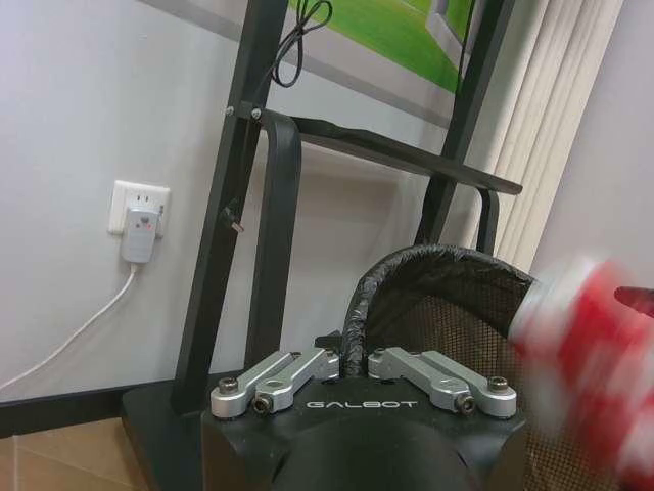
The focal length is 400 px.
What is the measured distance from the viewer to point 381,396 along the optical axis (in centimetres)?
14.8

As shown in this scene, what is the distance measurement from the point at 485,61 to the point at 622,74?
0.519 m

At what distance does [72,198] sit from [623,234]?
1.250 metres

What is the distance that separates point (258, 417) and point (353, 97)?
0.782 meters

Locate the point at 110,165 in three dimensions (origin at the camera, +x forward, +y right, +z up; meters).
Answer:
(0.606, -0.330, 0.129)

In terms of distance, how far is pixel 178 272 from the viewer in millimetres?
722

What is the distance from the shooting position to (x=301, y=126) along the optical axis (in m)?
0.502

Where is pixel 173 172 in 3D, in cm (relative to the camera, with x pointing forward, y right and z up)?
(66.3, -25.7, 12.9)

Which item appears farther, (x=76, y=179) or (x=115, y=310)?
(x=115, y=310)

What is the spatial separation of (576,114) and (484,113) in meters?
0.330

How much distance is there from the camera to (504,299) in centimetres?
29.0

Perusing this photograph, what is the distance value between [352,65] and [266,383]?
30.36 inches

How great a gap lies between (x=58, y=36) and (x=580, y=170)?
123.8cm

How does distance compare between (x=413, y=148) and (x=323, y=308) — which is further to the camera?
(x=323, y=308)

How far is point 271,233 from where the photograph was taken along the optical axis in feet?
1.584

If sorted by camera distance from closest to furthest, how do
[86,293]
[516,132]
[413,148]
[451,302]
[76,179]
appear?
[451,302] → [413,148] → [76,179] → [86,293] → [516,132]

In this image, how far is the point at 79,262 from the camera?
0.623 m

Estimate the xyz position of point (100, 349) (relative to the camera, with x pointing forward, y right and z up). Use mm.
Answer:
(684, -390, -169)

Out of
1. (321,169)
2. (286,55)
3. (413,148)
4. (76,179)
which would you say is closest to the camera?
(413,148)

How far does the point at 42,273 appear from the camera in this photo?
23.54 inches

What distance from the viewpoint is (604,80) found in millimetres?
1102

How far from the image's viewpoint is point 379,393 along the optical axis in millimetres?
151

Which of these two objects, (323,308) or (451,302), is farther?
(323,308)
